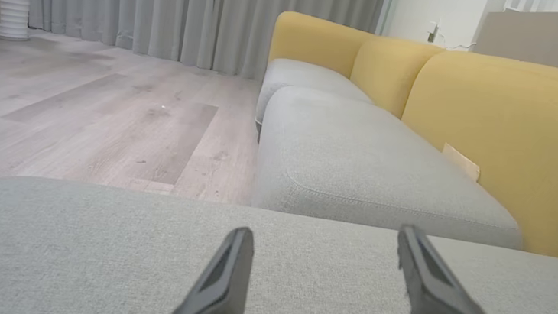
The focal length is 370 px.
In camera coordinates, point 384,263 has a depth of 40cm.
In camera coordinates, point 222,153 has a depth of 173cm.
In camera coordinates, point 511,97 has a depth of 98cm.
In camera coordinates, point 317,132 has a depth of 96cm.
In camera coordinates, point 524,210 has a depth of 81cm.
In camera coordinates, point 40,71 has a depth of 236cm.
